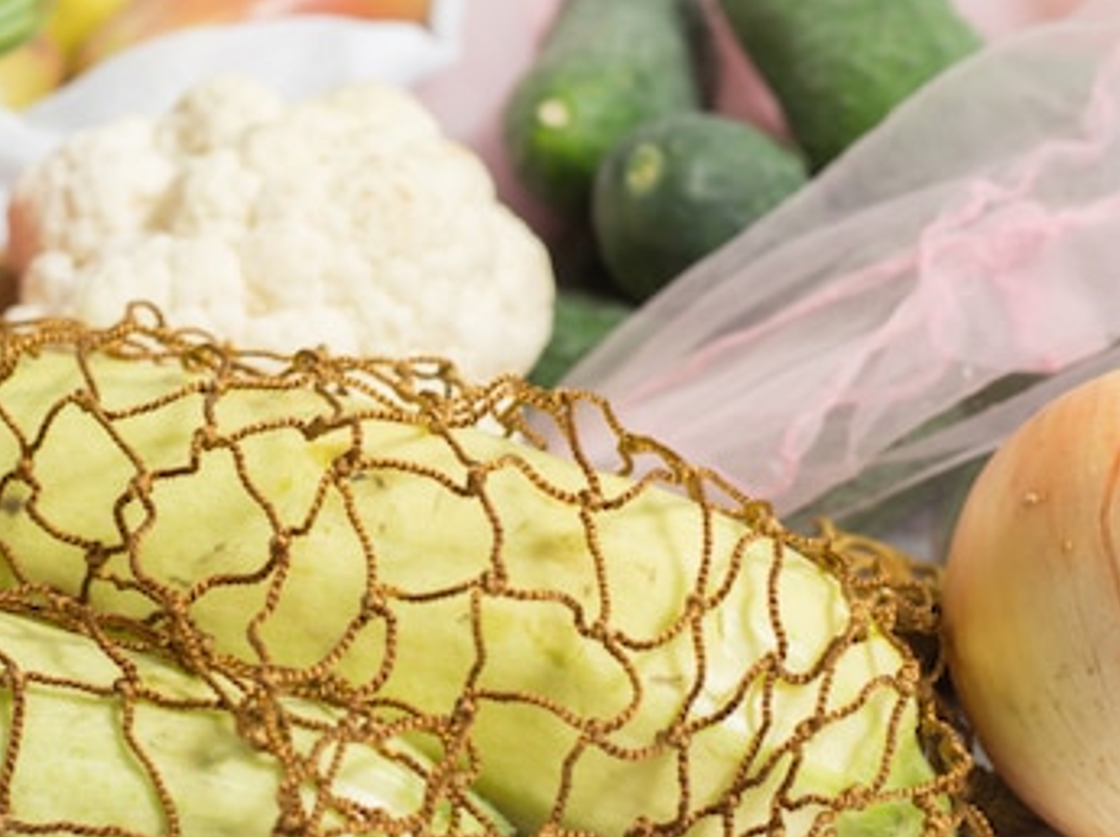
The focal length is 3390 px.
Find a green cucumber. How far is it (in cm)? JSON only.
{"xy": [832, 17], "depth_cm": 65.0}
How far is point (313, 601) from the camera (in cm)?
49.4
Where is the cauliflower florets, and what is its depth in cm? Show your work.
Position in the image: (287, 228)
Edges: (14, 196), (547, 261)
Apparent size = √((547 - 14)² + (261 - 196)²) = 537 px
Physical size ≈ 9.5 cm
Distance from the camera = focal length × physical size / apparent size = 3390 × 9.5 / 537 = 60.0 cm
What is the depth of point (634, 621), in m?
0.482
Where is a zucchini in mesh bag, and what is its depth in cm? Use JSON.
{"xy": [391, 575], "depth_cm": 49.2}
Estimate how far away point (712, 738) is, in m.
0.477
